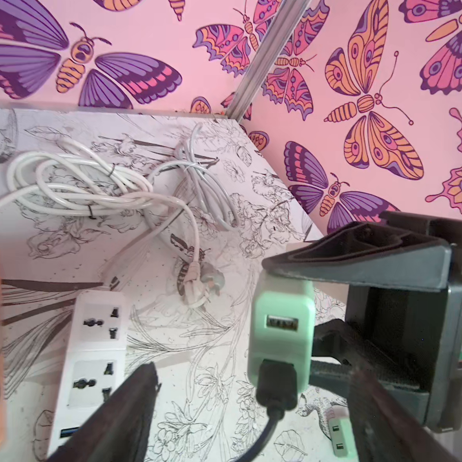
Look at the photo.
From the fingertips, the distance to the green adapter located at (281, 325) comes to 2cm.
Ignoring sideways offset, the white power strip located at (94, 359) is ahead of the fingertips along the tool axis by 10cm.
The left/right gap between the gripper fingers and the white power strip located at (94, 359) measures 14cm left.
